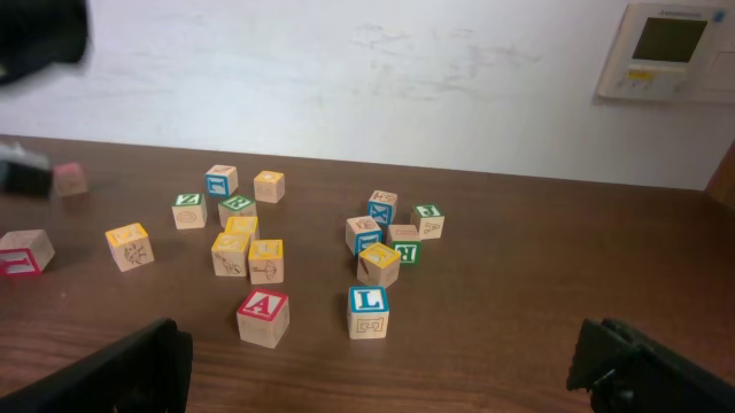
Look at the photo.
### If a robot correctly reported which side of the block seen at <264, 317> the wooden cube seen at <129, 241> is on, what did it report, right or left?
left

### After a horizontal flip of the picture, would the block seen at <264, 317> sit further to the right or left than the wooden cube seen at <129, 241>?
left

